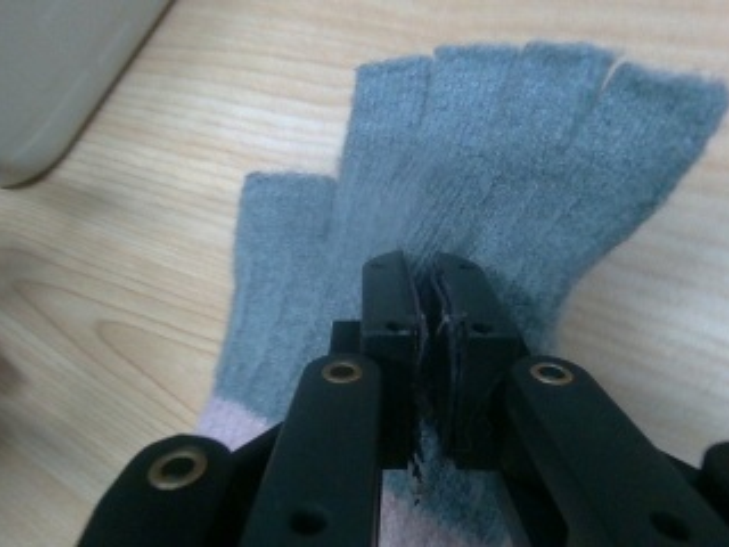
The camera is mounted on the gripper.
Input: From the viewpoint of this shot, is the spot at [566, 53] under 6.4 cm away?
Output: no
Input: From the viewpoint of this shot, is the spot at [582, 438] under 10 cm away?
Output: yes
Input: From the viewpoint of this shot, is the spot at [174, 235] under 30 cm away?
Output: yes
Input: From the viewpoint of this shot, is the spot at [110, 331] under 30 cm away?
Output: yes
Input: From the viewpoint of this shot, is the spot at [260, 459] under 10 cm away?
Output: yes
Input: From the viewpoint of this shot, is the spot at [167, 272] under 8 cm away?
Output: no
